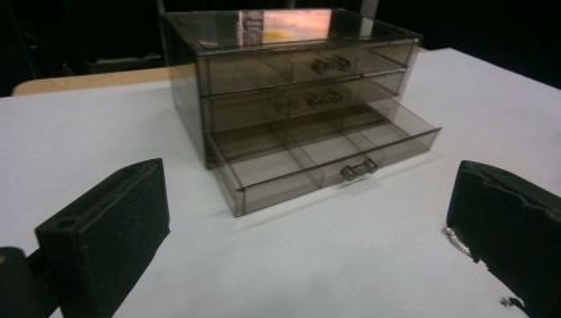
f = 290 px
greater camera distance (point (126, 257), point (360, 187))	Point (360, 187).
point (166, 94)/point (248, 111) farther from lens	Point (166, 94).
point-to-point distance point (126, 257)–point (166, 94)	33.8 cm.
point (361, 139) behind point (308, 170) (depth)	8.7 cm.
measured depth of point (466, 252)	21.5 cm.
